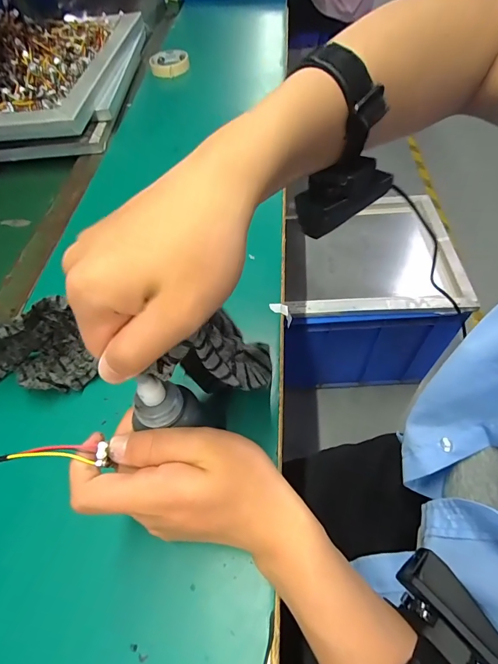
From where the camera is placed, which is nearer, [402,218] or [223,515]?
[223,515]

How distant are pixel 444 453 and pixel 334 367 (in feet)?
2.397

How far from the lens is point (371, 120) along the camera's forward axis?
196 millimetres

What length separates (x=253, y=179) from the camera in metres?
0.168

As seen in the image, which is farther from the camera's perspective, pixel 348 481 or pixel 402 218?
pixel 402 218

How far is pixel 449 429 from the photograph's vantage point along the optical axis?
318mm

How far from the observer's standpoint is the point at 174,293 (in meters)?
0.160

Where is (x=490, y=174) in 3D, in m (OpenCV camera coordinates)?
(0.809, -0.527, 1.182)

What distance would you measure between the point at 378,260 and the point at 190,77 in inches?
29.12

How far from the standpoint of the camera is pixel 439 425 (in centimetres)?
32.2

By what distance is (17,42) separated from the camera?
2.030ft

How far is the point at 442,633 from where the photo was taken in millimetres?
210

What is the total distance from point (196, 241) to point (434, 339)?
0.895m

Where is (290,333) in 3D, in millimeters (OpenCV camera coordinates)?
(101, 5, 867)

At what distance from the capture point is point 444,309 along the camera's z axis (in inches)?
31.45

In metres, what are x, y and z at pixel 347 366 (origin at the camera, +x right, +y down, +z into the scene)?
(0.288, 0.101, 1.040)

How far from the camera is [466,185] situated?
4.063 ft

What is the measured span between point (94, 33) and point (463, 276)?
0.973 m

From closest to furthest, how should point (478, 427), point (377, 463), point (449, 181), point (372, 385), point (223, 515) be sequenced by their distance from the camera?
point (223, 515), point (478, 427), point (377, 463), point (372, 385), point (449, 181)

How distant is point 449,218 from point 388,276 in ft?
1.542

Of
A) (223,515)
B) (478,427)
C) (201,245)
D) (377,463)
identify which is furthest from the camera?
(377,463)

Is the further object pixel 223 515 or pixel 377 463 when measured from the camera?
pixel 377 463

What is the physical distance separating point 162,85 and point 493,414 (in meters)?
0.866
